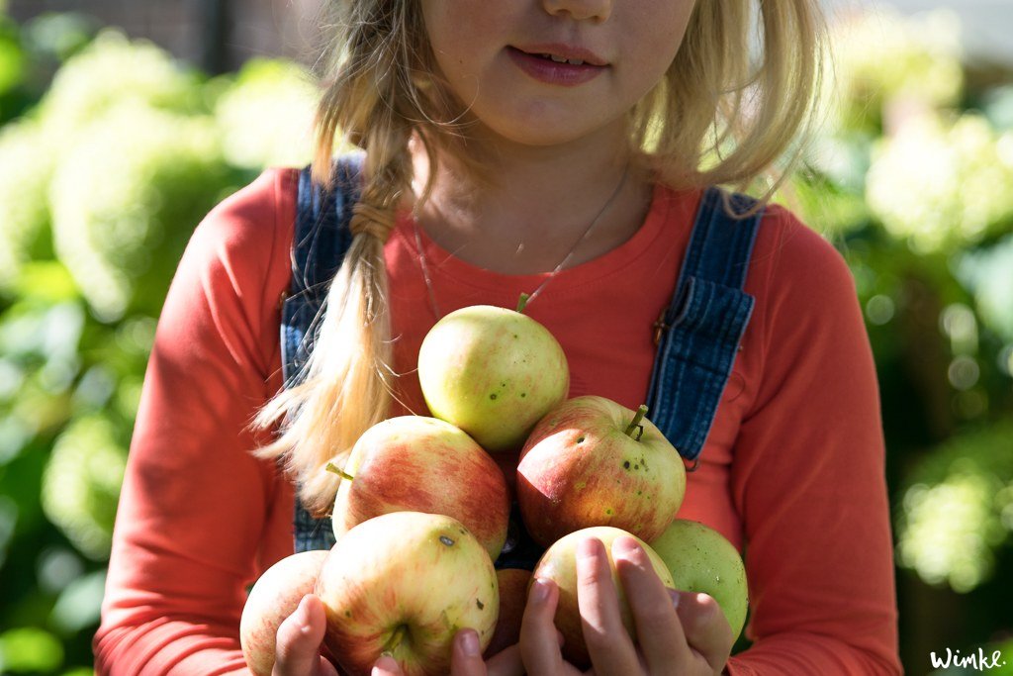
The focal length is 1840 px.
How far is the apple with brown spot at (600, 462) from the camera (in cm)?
75.0
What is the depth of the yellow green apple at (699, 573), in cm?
76.6
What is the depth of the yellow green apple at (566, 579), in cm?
72.5
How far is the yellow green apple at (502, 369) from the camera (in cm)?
78.1
